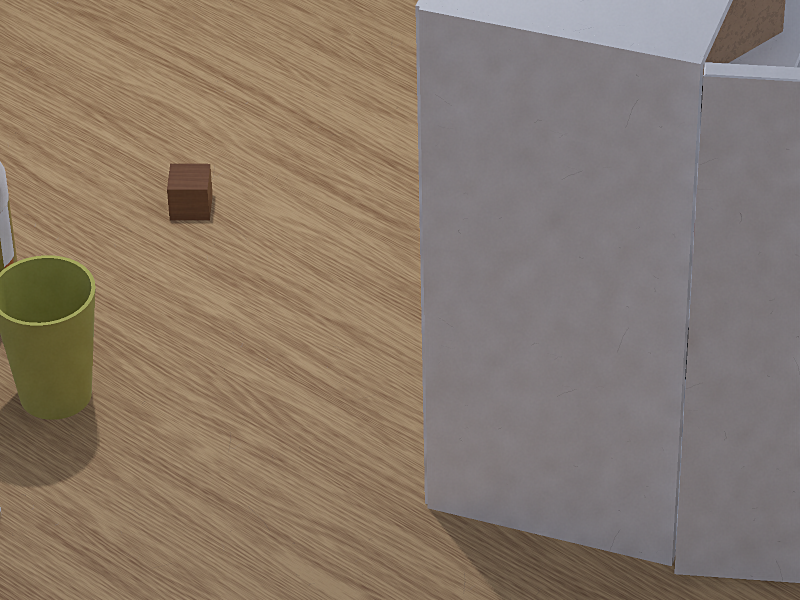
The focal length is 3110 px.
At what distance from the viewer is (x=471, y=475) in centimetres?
224.8

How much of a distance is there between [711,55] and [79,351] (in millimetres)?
518

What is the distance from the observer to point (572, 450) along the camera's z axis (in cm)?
219.6

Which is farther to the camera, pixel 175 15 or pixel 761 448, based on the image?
pixel 175 15

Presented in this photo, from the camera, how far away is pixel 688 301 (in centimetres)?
207.3

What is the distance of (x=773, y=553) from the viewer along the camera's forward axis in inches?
86.72

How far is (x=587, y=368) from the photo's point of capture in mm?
2139

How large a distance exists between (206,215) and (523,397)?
45.1cm

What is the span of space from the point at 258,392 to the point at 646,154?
0.497 m

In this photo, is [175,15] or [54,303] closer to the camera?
[54,303]

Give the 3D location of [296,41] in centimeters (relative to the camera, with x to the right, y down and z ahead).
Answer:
(-9.0, -22.6, 271.4)

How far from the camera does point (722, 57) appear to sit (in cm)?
229.1

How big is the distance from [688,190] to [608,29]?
121 millimetres

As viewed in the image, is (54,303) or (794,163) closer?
(794,163)

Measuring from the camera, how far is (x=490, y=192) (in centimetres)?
206.4

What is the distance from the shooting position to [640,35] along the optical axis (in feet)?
6.428

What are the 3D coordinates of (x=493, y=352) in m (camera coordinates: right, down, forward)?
(0.065, 0.037, 2.159)
